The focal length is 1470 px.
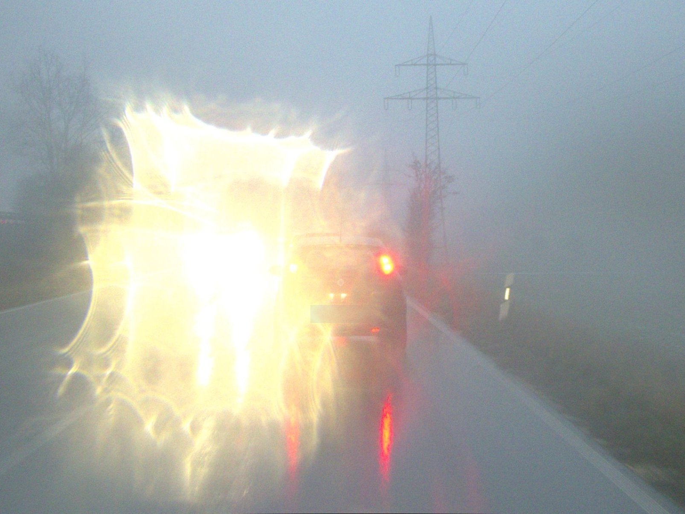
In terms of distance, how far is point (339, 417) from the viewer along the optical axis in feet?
56.5

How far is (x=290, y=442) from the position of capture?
1716 centimetres

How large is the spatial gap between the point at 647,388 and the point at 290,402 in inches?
230

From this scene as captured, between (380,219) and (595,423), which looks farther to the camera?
(380,219)

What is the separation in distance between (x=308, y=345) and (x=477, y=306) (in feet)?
20.8

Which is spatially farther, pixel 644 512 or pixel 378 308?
pixel 378 308

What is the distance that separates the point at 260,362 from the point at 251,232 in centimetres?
4470

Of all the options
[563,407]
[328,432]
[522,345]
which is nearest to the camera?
[563,407]

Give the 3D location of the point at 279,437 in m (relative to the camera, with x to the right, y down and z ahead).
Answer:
(-0.74, 2.10, 17.19)

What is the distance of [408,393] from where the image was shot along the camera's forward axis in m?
17.3

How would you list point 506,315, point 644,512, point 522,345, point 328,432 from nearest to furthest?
point 644,512 < point 328,432 < point 522,345 < point 506,315

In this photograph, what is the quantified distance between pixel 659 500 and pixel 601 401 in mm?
4015

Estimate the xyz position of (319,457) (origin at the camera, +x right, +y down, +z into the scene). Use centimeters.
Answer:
(-27, 233, 1721)

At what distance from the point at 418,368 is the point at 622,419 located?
225 inches

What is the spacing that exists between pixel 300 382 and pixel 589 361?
3.49 metres

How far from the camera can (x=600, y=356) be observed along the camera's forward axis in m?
15.7

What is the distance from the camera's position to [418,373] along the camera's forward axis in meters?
17.2

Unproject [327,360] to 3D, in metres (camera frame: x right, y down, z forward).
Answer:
(-0.18, 1.22, 17.30)

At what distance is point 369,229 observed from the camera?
57.4 ft

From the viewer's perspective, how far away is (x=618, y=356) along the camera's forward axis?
1652 centimetres

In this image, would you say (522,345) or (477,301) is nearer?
(522,345)

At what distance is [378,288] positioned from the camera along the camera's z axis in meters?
17.3

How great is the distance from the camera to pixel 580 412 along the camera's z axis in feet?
40.6
